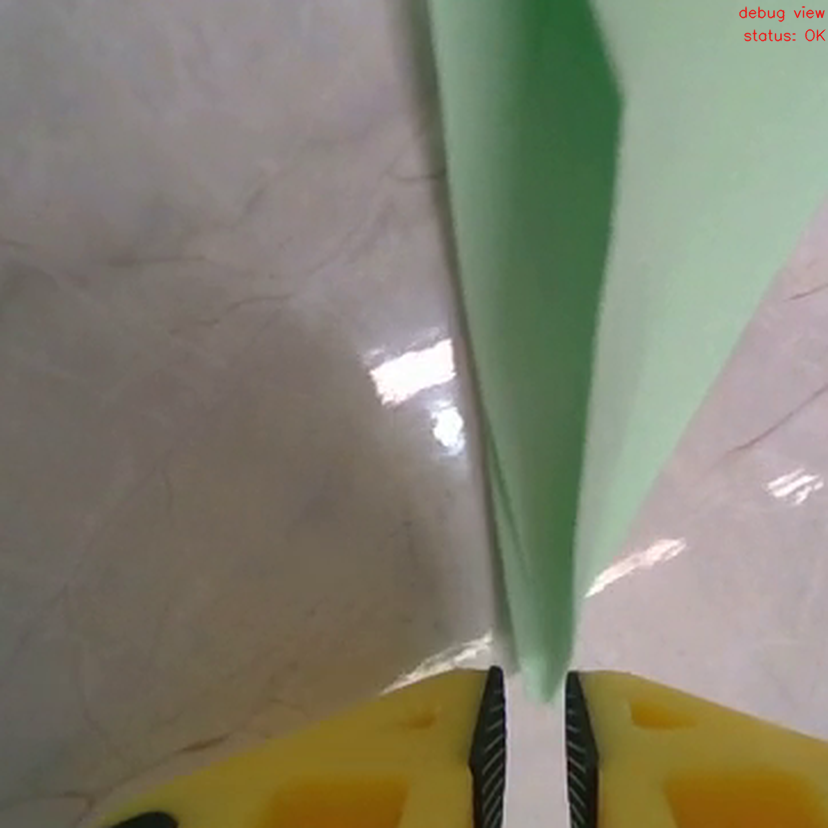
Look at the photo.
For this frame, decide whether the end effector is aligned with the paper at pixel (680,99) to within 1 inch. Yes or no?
no
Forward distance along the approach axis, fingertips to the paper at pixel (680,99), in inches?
1.2 inches
